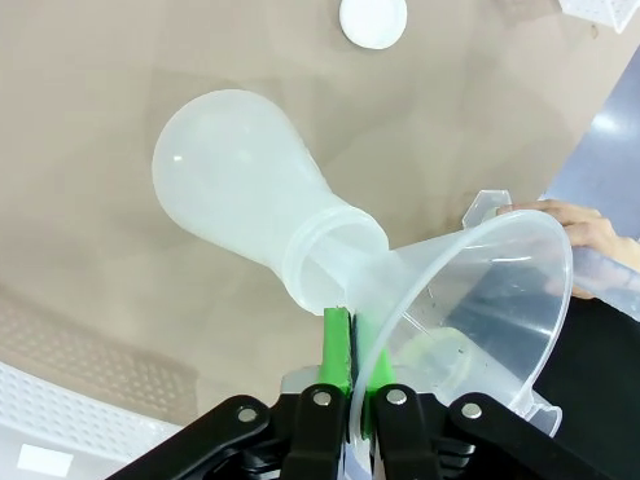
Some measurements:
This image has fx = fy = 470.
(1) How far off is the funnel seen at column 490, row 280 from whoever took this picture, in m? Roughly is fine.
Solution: Its depth is about 0.16 m.
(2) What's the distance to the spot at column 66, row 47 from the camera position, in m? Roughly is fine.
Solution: It's 0.24 m away.
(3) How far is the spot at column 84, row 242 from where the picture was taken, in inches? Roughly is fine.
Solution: Close to 12 in.
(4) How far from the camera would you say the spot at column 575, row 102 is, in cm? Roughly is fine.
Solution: Depth: 49 cm.
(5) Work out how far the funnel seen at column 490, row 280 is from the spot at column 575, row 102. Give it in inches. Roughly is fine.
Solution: They're about 18 in apart.
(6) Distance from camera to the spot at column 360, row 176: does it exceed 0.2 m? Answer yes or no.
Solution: yes
